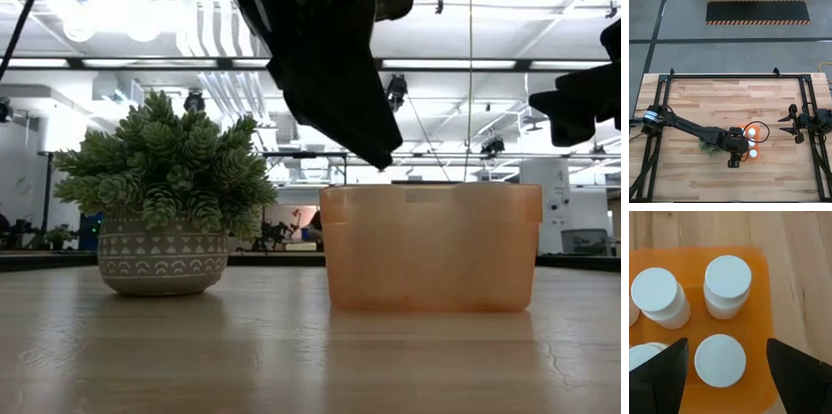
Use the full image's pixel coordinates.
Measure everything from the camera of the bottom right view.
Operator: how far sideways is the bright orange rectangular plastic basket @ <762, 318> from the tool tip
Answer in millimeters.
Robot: 47 millimeters right
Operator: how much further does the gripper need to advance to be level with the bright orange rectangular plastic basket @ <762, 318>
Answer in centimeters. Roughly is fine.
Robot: 10 centimeters
